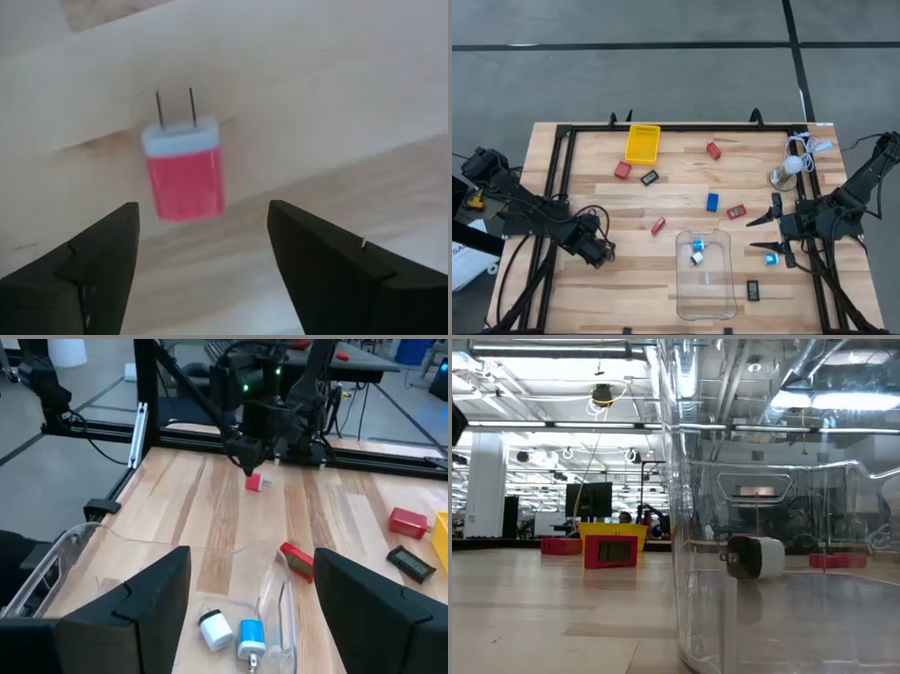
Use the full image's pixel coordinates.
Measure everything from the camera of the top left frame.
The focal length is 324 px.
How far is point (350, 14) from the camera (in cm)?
13.0
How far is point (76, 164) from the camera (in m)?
0.150
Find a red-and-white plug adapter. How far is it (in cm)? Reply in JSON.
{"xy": [184, 168], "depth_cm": 12.2}
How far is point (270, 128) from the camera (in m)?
0.146
